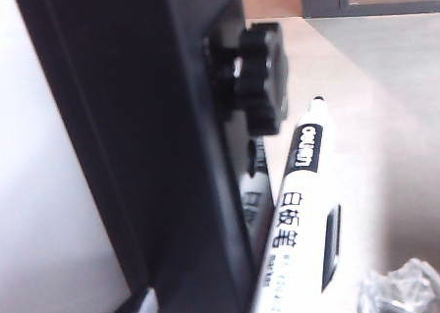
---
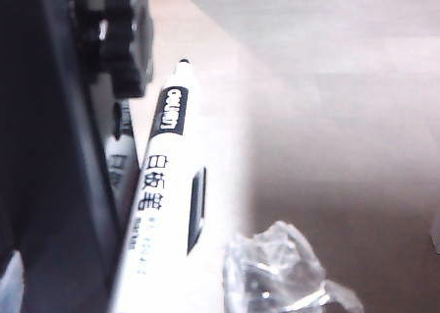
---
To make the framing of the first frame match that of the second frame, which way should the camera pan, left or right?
Right.
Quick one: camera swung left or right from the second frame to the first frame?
Left.
